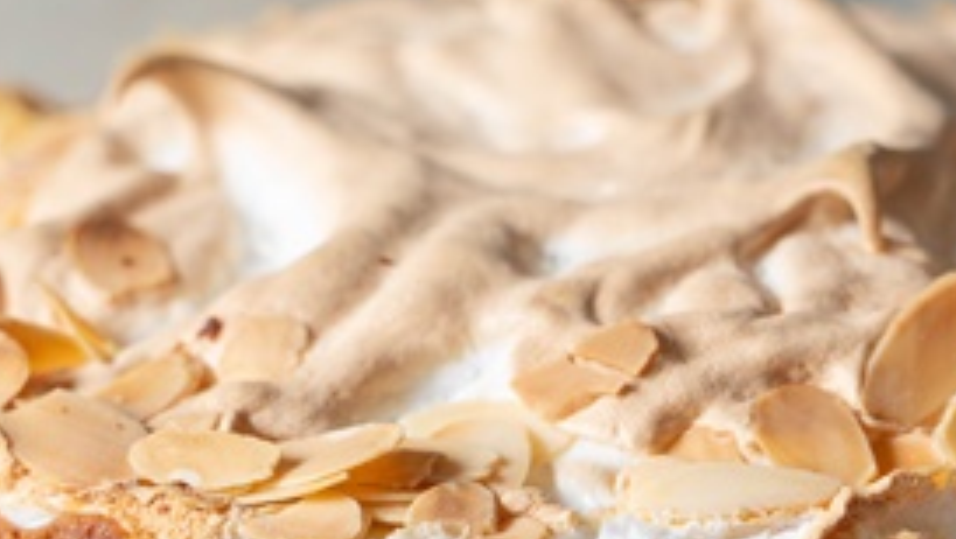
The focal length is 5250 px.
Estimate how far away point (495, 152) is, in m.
0.627
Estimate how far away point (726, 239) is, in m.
0.597
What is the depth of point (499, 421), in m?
0.568
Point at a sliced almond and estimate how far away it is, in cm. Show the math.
Pixel: (719, 488)
Endpoints: (621, 488), (838, 488)
Size in pixels = 838 - 621 = 217 px
Physical size: about 2.3 cm
Depth = focal length * physical size / size in pixels = 5250 * 2.3 / 217 = 55.6 cm
